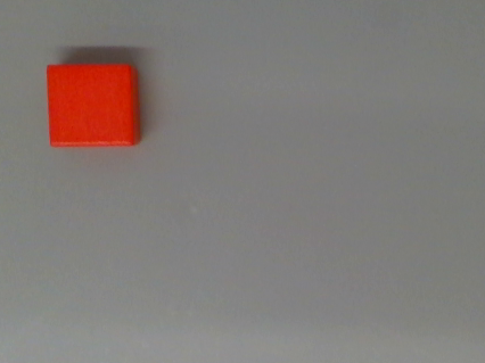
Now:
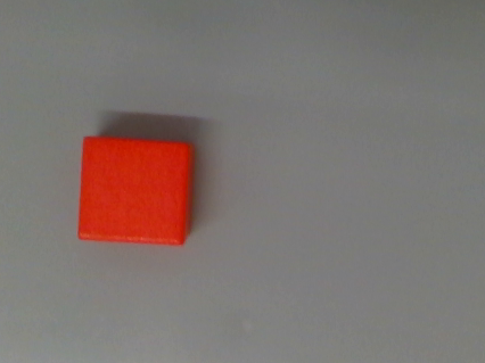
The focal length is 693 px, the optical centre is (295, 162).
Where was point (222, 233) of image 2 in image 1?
[167, 138]
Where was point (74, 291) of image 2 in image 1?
[53, 193]
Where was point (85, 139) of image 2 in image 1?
[48, 67]
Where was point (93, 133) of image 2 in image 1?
[55, 62]
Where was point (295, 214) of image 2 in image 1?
[223, 118]
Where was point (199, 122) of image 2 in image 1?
[140, 50]
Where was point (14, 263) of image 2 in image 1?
[3, 174]
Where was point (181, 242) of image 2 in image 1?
[132, 143]
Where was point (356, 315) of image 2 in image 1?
[279, 195]
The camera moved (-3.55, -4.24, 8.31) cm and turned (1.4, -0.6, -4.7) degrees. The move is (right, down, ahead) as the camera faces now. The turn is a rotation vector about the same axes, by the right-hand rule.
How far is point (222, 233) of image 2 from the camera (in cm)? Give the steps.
Match in image 1: (167, 138)
Lens distortion: small
With the camera's turn undone = (167, 138) rotated by (-1.4, 0.6, 4.7) degrees = (176, 145)
Disparity in y = 145 - 233 = -88 px
Pixels from centre = 145 - 162 = -17 px
Depth = (focal length × move down - pixels from centre × move ahead) / disparity = (693 × (-4.24) - (-17) × 8.31) / (-88) = (-2938.32 - (-141.27)) / (-88) = -2797.05 / (-88) = 31.8 cm
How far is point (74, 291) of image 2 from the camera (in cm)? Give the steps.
Match in image 1: (53, 193)
Lens distortion: small
With the camera's turn undone = (53, 193) rotated by (-1.4, 0.6, 4.7) degrees = (58, 190)
Disparity in y = 190 - 291 = -101 px
Pixels from centre = 190 - 162 = 28 px
Depth = (focal length × move down - pixels from centre × move ahead) / disparity = (693 × (-4.24) - 28 × 8.31) / (-101) = (-2938.32 - 232.68) / (-101) = -3171 / (-101) = 31.4 cm
